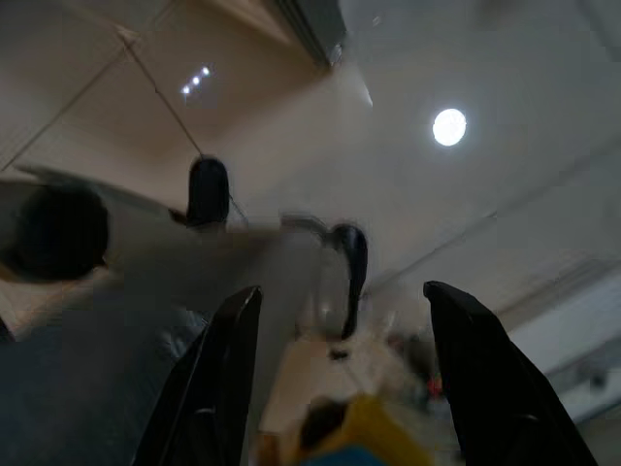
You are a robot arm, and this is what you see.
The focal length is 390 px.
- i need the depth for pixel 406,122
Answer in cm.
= 60.8
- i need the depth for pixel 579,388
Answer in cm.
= 48.0
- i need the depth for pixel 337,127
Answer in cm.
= 62.6
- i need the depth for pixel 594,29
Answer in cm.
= 56.2
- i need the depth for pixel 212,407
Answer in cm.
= 7.0
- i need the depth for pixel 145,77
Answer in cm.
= 66.6
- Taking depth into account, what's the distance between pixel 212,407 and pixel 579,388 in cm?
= 56.5
